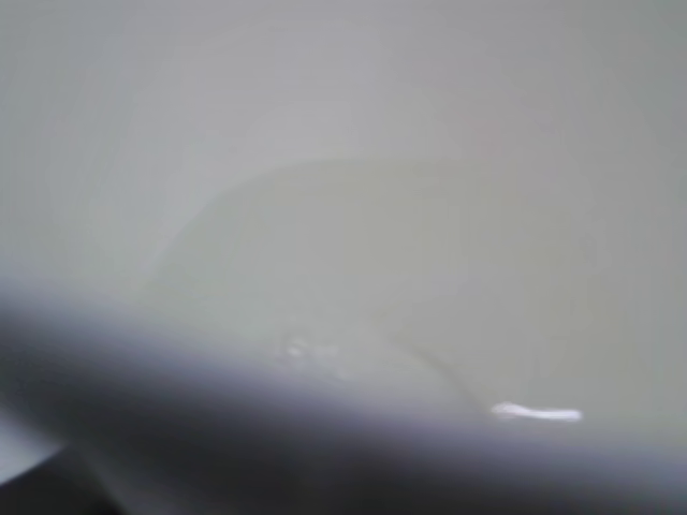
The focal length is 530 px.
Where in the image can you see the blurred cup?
(354, 216)

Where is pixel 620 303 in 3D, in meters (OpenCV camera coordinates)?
(0.135, 0.031, 0.259)

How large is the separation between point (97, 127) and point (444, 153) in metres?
0.197

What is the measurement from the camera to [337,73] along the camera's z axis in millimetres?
271

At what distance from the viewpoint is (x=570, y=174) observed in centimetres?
25.7

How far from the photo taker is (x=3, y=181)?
1.013ft

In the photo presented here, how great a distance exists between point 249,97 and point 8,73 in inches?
5.51

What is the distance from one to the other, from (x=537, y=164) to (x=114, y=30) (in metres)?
0.236

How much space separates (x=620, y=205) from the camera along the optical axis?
25.5cm

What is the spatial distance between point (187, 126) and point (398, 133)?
119 mm

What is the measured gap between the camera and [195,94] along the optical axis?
0.291 m

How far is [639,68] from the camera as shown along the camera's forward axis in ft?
0.790

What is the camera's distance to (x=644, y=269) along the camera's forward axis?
0.258m

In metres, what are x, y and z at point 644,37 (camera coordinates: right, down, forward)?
(0.135, -0.091, 0.238)

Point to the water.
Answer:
(354, 279)

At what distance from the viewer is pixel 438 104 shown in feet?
0.863
